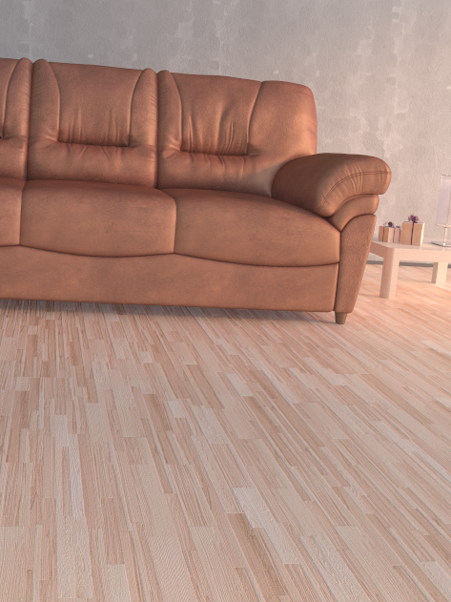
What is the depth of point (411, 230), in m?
4.06
